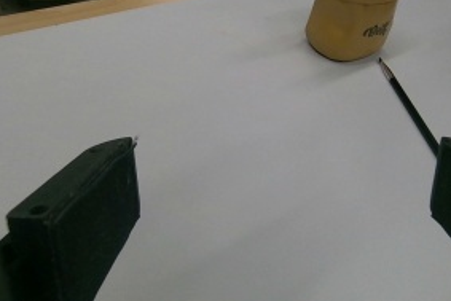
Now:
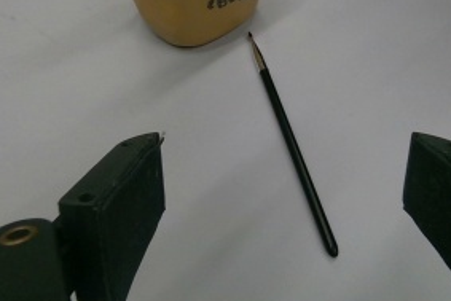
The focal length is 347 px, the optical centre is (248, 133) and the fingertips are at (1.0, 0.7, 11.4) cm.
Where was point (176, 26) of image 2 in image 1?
[337, 45]
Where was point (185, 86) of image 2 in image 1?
[340, 81]
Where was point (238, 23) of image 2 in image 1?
[371, 52]
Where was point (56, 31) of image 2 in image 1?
[250, 43]
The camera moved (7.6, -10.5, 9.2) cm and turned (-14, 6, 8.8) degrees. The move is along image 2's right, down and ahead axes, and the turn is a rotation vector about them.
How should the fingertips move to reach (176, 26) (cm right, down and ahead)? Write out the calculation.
Match in image 1: (337, 45)
Lens distortion: small
Corrected for the turn = (337, 45) rotated by (14, -6, -8.8) degrees = (284, -62)
Parallax in x = 284 - 176 = 108 px
Pixels from centre = 284 - 248 = 36 px
Depth = (focal length * move right - pixels from centre * move ahead) / parallax = (347 * 7.6 - 36 * 9.2) / 108 = (2637.2 - 331.2) / 108 = 2306 / 108 = 21.4 cm
Right of the camera = (x - centre x) * depth / focal length = (176 - 248) * 21.4 / 347 = -4.4 cm
Down from the camera = (y - centre y) * depth / focal length = (26 - 133) * 21.4 / 347 = -6.6 cm
Offset = (right, down, depth) - fingertips = (-4.4, -6.6, 21.4) - (1.0, 0.7, 11.4) = (-5.4, -7.3, 10.0) cm
Between the fingers? no
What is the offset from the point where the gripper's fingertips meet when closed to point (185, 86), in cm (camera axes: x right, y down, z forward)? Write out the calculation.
Match in image 1: (340, 81)
Lens distortion: small
Corrected for the turn = (340, 81) rotated by (14, -6, -8.8) degrees = (291, -20)
Parallax in x = 291 - 185 = 106 px
Pixels from centre = 291 - 248 = 43 px
Depth = (focal length * move right - pixels from centre * move ahead) / parallax = (347 * 7.6 - 43 * 9.2) / 106 = (2637.2 - 395.6) / 106 = 2241.6 / 106 = 21.1 cm
Right of the camera = (x - centre x) * depth / focal length = (185 - 248) * 21.1 / 347 = -3.8 cm
Down from the camera = (y - centre y) * depth / focal length = (86 - 133) * 21.1 / 347 = -2.9 cm
Offset = (right, down, depth) - fingertips = (-3.8, -2.9, 21.1) - (1.0, 0.7, 11.4) = (-4.8, -3.6, 9.7) cm
Between the fingers? no
